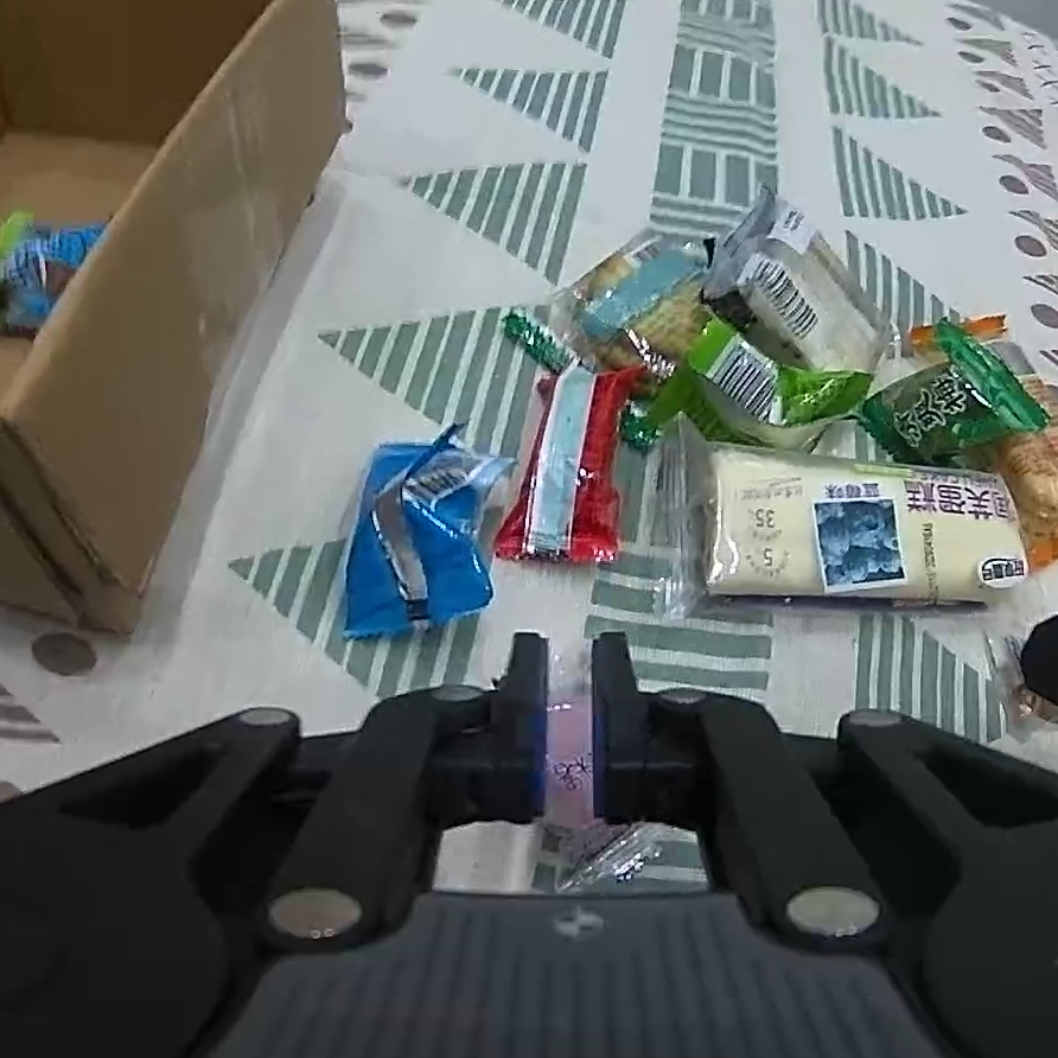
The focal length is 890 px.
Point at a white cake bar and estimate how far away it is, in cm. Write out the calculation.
Pixel: (858, 536)
Opposite edges: (862, 598), (869, 466)
Apparent size = √((869 − 862)² + (598 − 466)²) = 132 px
Real size ≈ 3.9 cm
Depth = focal length × real size ÷ apparent size = 890 × 3.9 ÷ 132 = 26.3 cm
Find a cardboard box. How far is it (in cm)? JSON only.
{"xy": [134, 435], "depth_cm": 17.8}
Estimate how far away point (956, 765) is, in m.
0.083
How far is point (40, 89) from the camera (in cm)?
28.1
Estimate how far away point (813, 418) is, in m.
0.255
